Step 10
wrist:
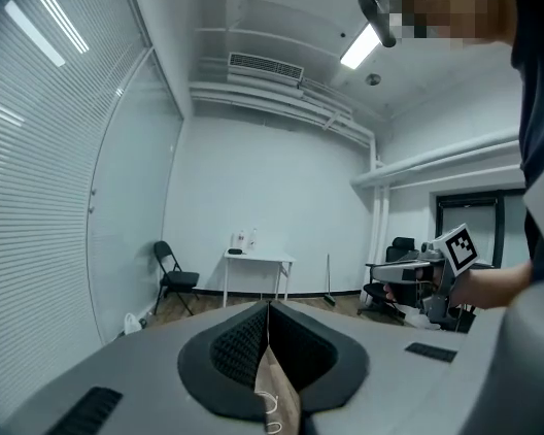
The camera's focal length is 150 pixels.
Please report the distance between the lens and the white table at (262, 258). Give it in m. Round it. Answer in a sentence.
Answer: The camera sees the white table at (262, 258) at a depth of 1.7 metres.
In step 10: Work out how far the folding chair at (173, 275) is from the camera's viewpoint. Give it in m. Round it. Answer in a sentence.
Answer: The z-distance from the camera to the folding chair at (173, 275) is 1.6 metres.
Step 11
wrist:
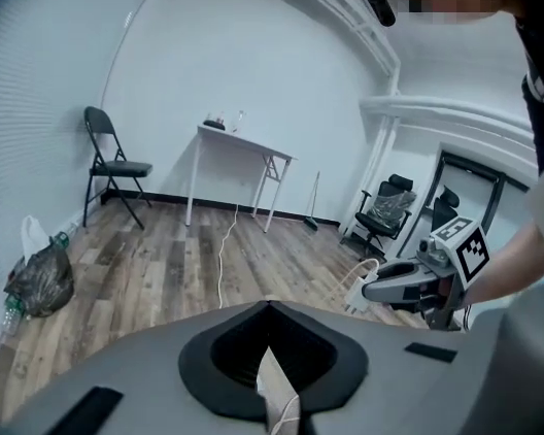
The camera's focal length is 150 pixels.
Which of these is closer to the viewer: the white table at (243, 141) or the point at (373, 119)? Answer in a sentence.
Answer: Weighing the white table at (243, 141) against the point at (373, 119) for camera distance, the nearer is the white table at (243, 141).
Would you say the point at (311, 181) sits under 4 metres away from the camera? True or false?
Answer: True.
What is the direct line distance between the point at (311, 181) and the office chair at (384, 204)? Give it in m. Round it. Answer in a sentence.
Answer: The direct distance between the point at (311, 181) and the office chair at (384, 204) works out to 1.1 metres.
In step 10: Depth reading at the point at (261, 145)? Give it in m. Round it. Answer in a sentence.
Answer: From the look of it, the point at (261, 145) is 2.3 metres from the camera.
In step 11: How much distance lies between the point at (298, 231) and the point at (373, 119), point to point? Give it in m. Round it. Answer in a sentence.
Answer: The point at (373, 119) lies at a distance from the point at (298, 231) of about 2.4 metres.
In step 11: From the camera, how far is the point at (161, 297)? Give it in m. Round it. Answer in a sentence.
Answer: The z-distance from the camera to the point at (161, 297) is 0.5 metres.
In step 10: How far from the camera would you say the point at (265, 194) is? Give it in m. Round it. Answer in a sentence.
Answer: The z-distance from the camera to the point at (265, 194) is 2.3 metres.
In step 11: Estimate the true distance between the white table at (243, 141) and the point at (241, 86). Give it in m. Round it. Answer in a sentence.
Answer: In the real scene, the white table at (243, 141) and the point at (241, 86) are separated by 0.8 metres, point to point.
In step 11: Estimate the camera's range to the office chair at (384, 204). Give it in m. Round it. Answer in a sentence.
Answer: The office chair at (384, 204) appears at a camera distance of 1.9 metres.
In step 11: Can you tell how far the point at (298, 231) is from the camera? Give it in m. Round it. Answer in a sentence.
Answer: The point at (298, 231) appears at a camera distance of 1.9 metres.
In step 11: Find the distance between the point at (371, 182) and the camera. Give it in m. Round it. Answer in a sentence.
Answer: The estimated depth of the point at (371, 182) from the camera is 2.1 metres.
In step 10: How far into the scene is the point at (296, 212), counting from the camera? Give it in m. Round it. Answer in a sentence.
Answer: Relative to the camera, the point at (296, 212) sits at a depth of 2.4 metres.
